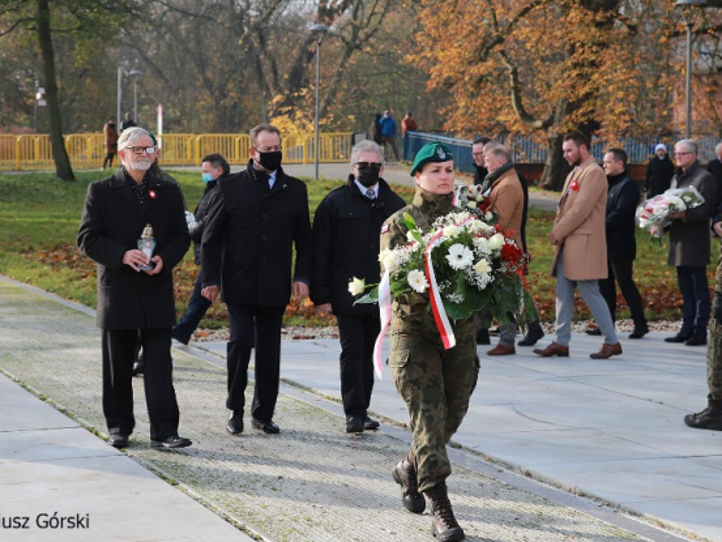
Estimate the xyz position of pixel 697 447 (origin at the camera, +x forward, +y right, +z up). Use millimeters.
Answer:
(7800, 2091, -1094)

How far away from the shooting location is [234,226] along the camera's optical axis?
8156 millimetres

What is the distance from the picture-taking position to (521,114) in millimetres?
32405

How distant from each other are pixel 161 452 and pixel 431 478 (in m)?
2.30

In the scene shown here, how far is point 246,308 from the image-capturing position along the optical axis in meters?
8.18

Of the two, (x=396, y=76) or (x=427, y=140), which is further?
(x=396, y=76)

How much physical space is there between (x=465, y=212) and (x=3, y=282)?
40.8 ft

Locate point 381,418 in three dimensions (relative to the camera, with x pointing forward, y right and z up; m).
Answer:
(8.72, 0.14, -1.02)

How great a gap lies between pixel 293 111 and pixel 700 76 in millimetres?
22785

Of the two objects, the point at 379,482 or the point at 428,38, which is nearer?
the point at 379,482

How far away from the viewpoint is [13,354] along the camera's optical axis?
11.3 m

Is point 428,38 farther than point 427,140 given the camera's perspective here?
No

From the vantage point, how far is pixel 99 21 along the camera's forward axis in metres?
35.7

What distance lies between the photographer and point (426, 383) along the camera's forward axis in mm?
6035

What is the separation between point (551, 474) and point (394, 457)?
3.31 feet

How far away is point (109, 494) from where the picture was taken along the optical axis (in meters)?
6.53

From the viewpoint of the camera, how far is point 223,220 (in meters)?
8.18

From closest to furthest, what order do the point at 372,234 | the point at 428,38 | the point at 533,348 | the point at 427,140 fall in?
the point at 372,234
the point at 533,348
the point at 428,38
the point at 427,140

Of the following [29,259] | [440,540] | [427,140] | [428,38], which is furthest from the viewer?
[427,140]

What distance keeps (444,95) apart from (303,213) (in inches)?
1962

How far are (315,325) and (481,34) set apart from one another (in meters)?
17.6

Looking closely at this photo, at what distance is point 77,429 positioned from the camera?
817 centimetres

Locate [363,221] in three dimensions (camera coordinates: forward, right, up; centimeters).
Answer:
(812, 2, 32)
